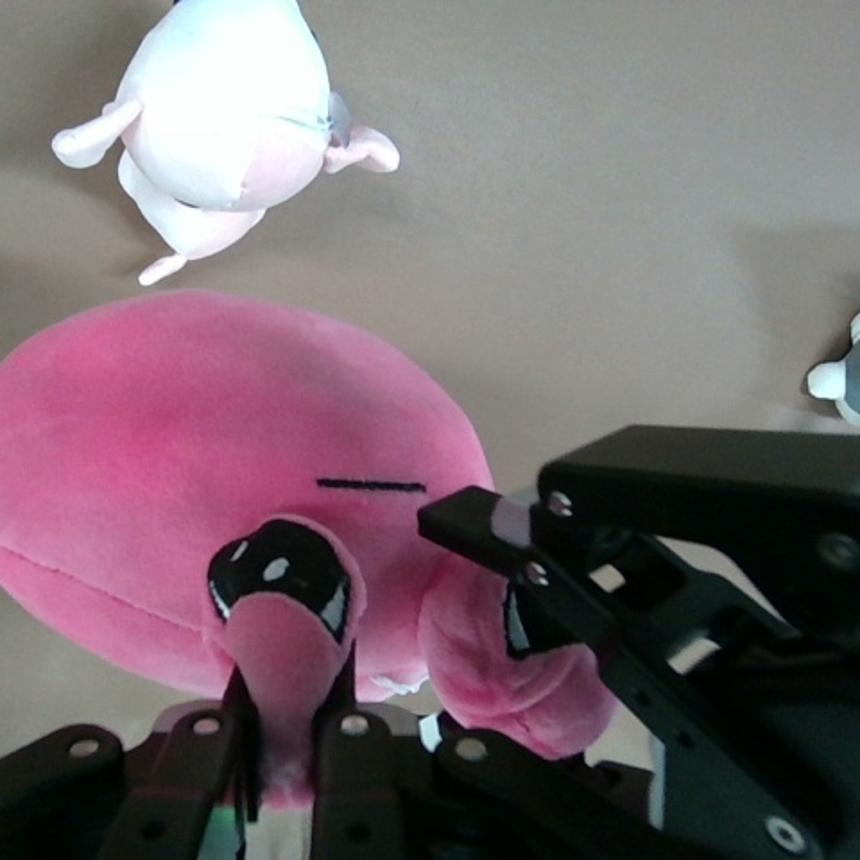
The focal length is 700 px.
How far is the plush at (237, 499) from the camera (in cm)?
20.1
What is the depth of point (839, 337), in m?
0.73
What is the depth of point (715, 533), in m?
0.14
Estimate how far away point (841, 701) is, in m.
0.13
